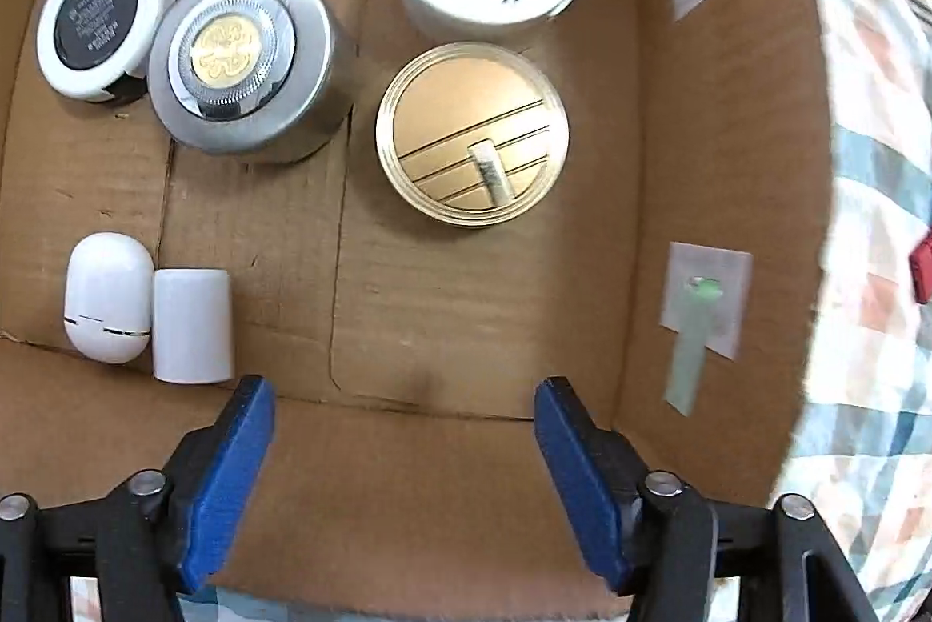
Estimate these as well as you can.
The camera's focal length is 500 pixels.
Please work out how wide the gold tin at (470, 126) is. Close to 6.4 cm.
From where this photo was taken, how far away is the gold tin at (470, 126)? The depth is 15.9 cm.
